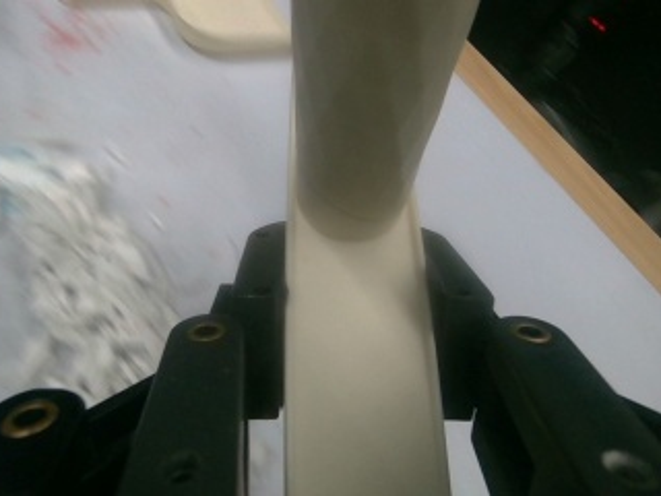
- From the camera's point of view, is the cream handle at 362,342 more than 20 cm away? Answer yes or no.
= no
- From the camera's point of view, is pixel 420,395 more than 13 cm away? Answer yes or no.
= no
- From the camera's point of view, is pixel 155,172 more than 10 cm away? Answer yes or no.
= yes
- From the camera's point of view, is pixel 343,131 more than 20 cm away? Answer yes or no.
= no
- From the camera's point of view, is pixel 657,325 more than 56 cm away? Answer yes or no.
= no
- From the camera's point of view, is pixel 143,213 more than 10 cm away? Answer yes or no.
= yes
